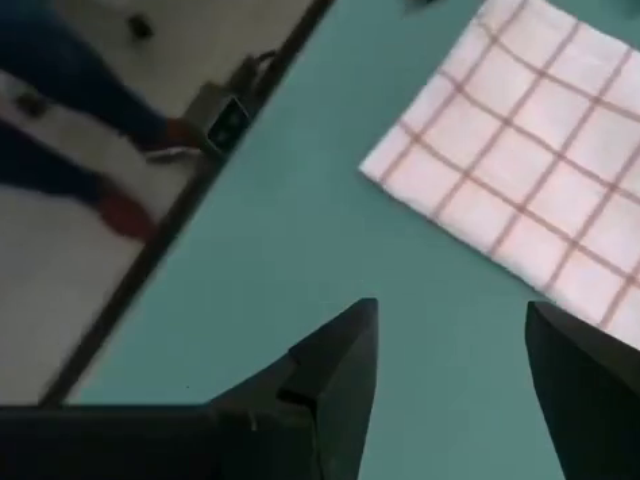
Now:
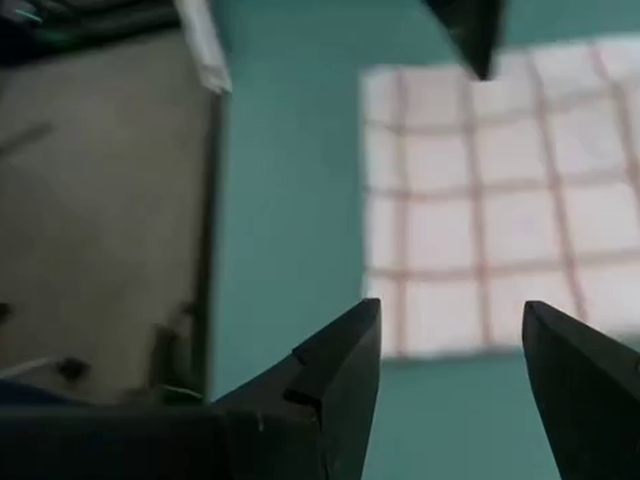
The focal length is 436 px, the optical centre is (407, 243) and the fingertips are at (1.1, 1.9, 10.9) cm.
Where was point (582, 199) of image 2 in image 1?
[568, 177]
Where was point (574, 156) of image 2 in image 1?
[586, 150]
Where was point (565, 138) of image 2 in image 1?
[590, 133]
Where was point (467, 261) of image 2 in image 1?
[465, 163]
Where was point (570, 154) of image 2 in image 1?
[584, 148]
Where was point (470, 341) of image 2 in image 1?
[427, 207]
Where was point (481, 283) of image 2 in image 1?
[461, 178]
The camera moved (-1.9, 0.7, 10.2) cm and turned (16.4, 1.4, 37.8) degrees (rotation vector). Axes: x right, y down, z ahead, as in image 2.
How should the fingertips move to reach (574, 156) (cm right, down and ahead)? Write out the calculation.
Same point in image 1: (586, 150)
Lens distortion: small
Corrected for the turn = (586, 150) rotated by (-16.4, -1.4, -37.8) degrees = (515, 187)
Parallax in x = 515 - 574 = -59 px
Pixels from centre = 515 - 407 = 108 px
Depth = (focal length * move right - pixels from centre * move ahead) / parallax = (436 * (-1.9) - 108 * 10.2) / (-59) = (-828.4 - 1101.6) / (-59) = -1930 / (-59) = 32.7 cm
Right of the camera = (x - centre x) * depth / focal length = (574 - 407) * 32.7 / 436 = 12.5 cm
Down from the camera = (y - centre y) * depth / focal length = (156 - 243) * 32.7 / 436 = -6.5 cm
Offset = (right, down, depth) - fingertips = (12.5, -6.5, 32.7) - (1.1, 1.9, 10.9) = (11.4, -8.4, 21.8) cm
Is that point where the fingertips would close? no
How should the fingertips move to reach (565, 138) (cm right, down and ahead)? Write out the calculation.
Same point in image 1: (590, 133)
Lens distortion: small
Corrected for the turn = (590, 133) rotated by (-16.4, -1.4, -37.8) degrees = (507, 173)
Parallax in x = 507 - 565 = -58 px
Pixels from centre = 507 - 407 = 100 px
Depth = (focal length * move right - pixels from centre * move ahead) / parallax = (436 * (-1.9) - 100 * 10.2) / (-58) = (-828.4 - 1020) / (-58) = -1848.4 / (-58) = 31.9 cm
Right of the camera = (x - centre x) * depth / focal length = (565 - 407) * 31.9 / 436 = 11.6 cm
Down from the camera = (y - centre y) * depth / focal length = (138 - 243) * 31.9 / 436 = -7.7 cm
Offset = (right, down, depth) - fingertips = (11.6, -7.7, 31.9) - (1.1, 1.9, 10.9) = (10.5, -9.6, 21.0) cm
Is that point where the fingertips would close? no
